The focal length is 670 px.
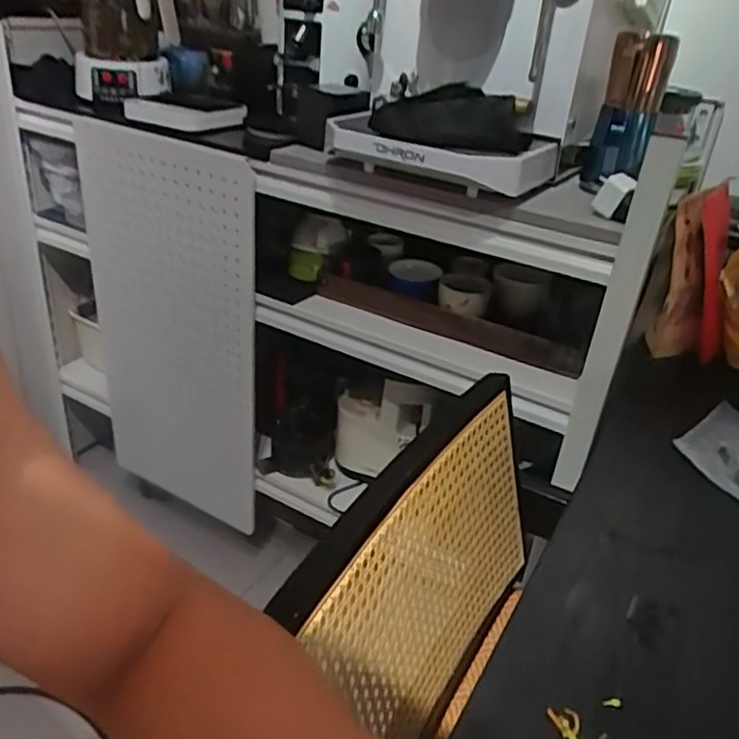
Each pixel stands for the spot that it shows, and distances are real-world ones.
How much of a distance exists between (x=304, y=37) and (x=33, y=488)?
1032mm

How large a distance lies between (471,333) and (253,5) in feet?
2.558

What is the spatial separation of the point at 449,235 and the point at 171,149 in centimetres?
48.0

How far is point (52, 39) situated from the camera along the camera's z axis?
1267 mm

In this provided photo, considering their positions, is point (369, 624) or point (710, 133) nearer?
point (369, 624)

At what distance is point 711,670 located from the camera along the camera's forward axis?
0.499 metres

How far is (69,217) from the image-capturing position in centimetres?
131.3

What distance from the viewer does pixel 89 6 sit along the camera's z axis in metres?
1.191

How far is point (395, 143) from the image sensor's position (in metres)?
0.805

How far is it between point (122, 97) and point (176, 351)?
1.508ft

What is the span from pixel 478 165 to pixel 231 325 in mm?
557

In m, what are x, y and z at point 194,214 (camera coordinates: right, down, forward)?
(-0.286, -0.255, 1.099)

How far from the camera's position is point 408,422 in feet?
4.012

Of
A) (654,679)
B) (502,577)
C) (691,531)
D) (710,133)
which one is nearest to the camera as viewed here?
(654,679)

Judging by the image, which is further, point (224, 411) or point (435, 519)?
point (224, 411)

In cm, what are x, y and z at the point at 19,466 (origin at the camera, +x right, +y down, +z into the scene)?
(-13.3, 3.7, 25.5)

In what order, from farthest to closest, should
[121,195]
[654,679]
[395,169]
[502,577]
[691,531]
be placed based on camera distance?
[121,195] > [395,169] > [502,577] > [691,531] > [654,679]

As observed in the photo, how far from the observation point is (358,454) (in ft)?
4.221

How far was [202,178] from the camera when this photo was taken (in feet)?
3.455

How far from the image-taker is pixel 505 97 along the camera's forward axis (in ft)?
2.791

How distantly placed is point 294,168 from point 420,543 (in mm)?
621

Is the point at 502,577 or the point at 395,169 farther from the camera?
the point at 395,169

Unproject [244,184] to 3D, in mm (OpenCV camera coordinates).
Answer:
(-192, -285, 1033)
